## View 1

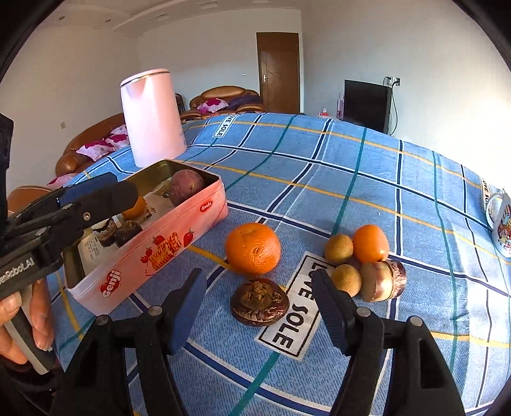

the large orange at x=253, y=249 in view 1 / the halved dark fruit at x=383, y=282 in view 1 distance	10 cm
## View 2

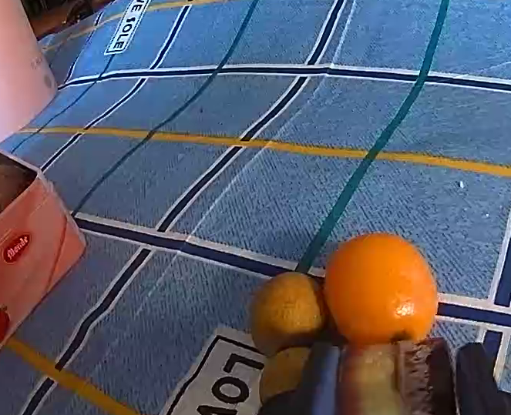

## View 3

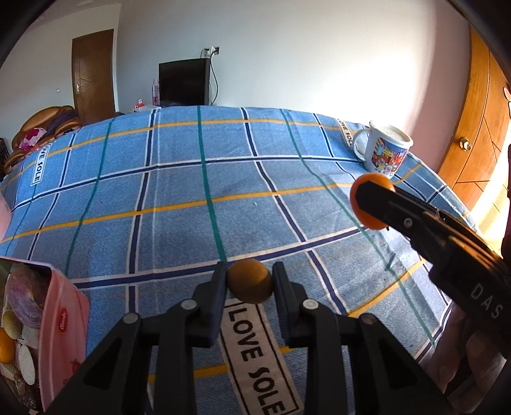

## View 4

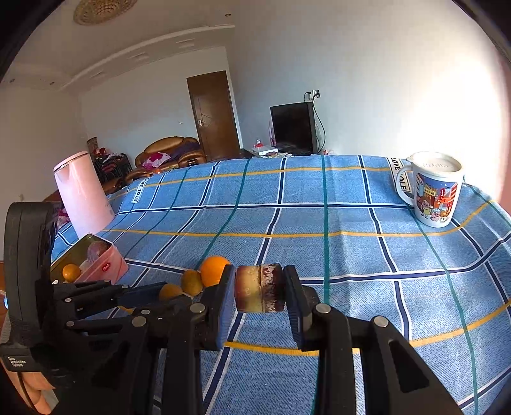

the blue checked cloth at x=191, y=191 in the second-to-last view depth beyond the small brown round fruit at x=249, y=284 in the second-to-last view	11 cm
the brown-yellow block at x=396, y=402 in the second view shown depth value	10 cm
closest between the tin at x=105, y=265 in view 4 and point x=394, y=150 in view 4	the tin at x=105, y=265 in view 4
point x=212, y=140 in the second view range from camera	28 cm
